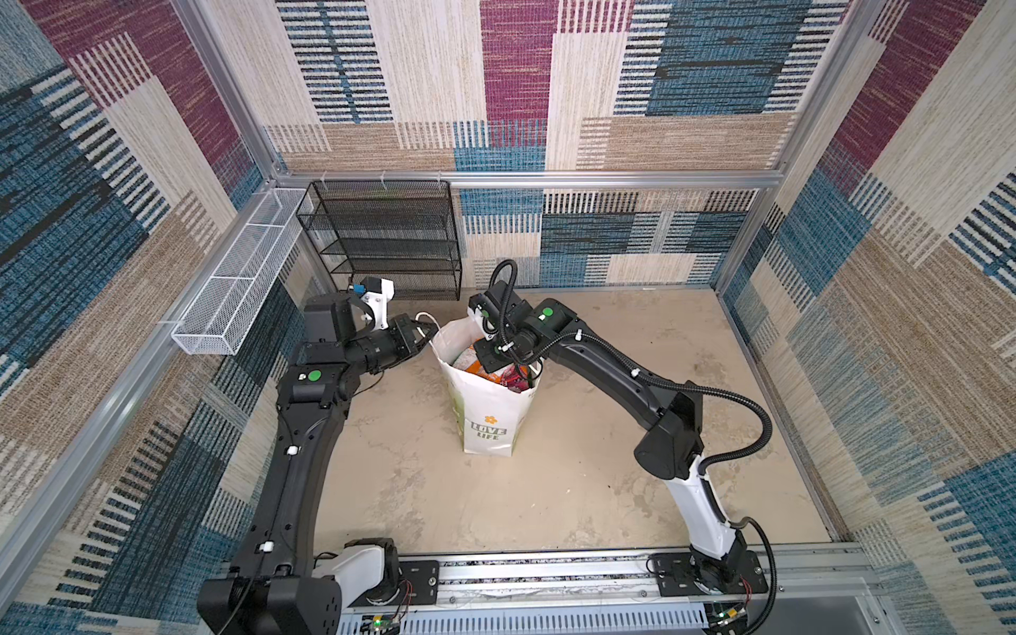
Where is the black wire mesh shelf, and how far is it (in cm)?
(357, 231), 110.6 cm
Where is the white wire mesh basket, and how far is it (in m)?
(219, 319), 0.711 m
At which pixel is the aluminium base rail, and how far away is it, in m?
(609, 592), 0.741 m
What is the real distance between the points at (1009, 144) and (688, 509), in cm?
66.0
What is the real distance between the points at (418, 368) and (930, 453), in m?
1.016
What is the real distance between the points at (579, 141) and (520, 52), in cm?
22.9
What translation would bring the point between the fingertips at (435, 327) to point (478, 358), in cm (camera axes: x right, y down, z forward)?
7.4, 5.7, 3.3
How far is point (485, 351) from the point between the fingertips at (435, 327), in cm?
10.1
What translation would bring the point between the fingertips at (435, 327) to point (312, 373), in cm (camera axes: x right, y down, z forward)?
-11.1, 5.8, -21.9
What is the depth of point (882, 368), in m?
0.728
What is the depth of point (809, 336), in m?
0.916
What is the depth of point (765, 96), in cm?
86.1
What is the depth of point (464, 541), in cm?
79.7
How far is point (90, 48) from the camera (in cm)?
54.9
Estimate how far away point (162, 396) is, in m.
0.650
